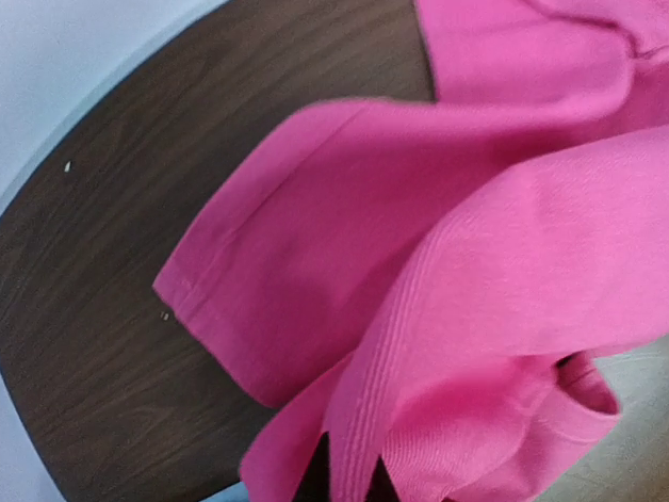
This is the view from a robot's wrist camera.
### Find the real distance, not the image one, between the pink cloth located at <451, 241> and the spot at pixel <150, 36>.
~29.2 cm

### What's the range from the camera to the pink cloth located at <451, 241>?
~11.9 cm

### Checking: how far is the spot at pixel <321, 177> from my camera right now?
~19.9 cm

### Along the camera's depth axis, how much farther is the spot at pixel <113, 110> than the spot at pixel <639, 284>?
~10.3 cm

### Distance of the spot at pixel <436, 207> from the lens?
~18.0 cm

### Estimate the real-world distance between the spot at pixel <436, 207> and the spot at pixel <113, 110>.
~24.9 cm

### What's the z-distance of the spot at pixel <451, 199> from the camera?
~17.9 cm

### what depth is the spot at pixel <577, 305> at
~12.8 cm

